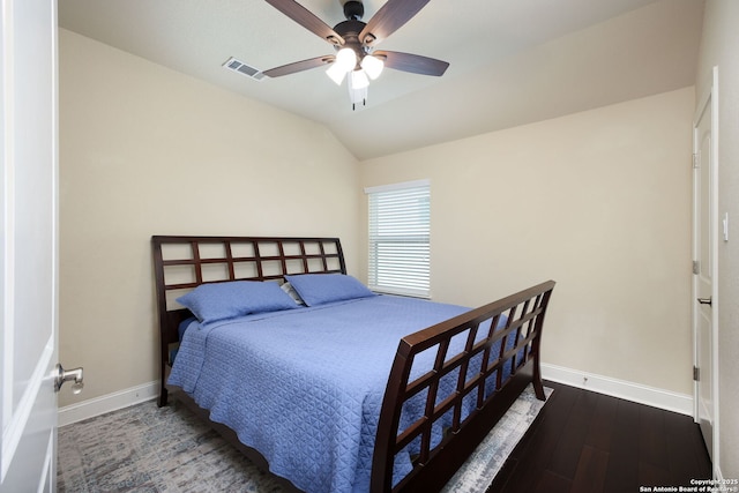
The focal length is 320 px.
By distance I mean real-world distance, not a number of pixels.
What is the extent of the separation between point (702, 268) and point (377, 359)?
2223 mm

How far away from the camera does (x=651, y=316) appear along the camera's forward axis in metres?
2.51

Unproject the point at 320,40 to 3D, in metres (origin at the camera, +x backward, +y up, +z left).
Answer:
(-2.31, 1.47, 0.35)

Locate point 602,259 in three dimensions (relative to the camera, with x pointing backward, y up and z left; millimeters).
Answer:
(-2719, -107, -1956)

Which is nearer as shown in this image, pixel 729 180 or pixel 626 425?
pixel 729 180

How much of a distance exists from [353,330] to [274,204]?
1.96 metres

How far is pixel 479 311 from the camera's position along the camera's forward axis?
4.92 feet

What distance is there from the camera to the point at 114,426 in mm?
2219

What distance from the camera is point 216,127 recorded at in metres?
3.02

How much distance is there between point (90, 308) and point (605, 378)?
4046mm

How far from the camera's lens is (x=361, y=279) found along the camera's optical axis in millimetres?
4508

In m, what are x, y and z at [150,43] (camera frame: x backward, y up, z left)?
(-2.37, 1.49, 1.60)

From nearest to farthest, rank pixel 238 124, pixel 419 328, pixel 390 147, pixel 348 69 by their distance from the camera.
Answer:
pixel 348 69
pixel 419 328
pixel 238 124
pixel 390 147

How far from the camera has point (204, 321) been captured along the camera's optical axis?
7.47 feet

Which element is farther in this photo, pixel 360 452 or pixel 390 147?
pixel 390 147

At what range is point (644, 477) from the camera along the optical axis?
68.4 inches

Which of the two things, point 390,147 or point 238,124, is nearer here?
point 238,124

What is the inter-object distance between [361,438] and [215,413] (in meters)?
1.06

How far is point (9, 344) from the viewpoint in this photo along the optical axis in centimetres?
42

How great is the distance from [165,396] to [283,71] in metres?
2.54

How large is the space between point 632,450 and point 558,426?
1.29 feet

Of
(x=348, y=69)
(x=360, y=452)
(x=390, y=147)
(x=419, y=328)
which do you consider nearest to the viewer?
(x=360, y=452)

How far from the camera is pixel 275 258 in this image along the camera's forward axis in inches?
134
